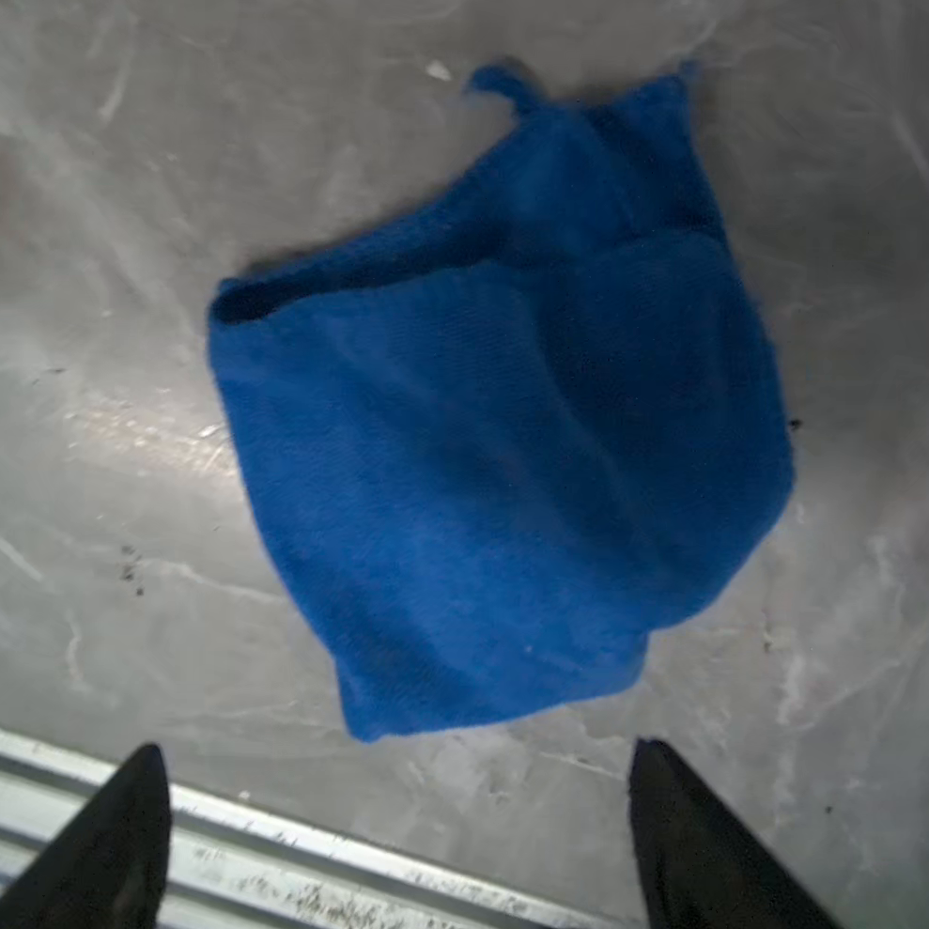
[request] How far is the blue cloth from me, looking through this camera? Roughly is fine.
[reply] 6 in from the camera.
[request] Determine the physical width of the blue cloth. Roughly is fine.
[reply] Close to 5 in.
